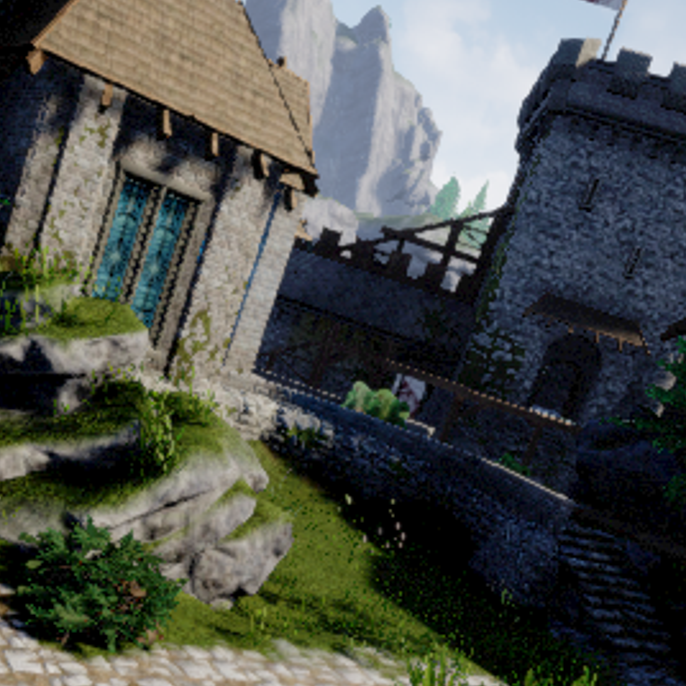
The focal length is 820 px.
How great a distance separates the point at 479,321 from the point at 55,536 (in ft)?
116

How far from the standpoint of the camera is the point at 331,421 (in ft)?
74.3

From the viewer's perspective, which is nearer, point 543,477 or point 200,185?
point 200,185

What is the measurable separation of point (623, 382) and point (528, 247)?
27.0 feet

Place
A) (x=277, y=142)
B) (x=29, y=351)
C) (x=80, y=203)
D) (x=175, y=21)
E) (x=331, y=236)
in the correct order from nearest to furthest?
1. (x=29, y=351)
2. (x=80, y=203)
3. (x=175, y=21)
4. (x=277, y=142)
5. (x=331, y=236)

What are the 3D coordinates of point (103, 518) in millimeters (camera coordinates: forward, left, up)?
(10277, 3159, -2315)

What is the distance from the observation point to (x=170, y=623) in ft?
33.6

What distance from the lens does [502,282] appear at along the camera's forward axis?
43.0 metres

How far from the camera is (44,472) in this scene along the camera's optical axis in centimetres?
1106

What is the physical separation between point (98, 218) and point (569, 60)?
3113cm

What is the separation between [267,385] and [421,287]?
80.1 ft

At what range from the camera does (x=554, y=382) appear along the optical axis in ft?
167

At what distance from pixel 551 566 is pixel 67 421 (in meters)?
12.3

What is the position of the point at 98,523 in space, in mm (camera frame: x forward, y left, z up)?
(10217, 3211, -2371)

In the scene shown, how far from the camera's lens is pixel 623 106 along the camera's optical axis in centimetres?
4212

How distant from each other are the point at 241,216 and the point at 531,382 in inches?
1056

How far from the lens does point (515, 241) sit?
141ft

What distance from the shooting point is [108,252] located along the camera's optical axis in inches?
691

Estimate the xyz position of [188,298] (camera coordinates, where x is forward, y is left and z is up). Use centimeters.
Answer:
(1883, 364, 98)

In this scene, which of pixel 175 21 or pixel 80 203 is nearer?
pixel 80 203

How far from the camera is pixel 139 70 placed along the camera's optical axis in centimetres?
1677

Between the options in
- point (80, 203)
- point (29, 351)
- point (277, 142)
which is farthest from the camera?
point (277, 142)

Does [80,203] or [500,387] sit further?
[500,387]
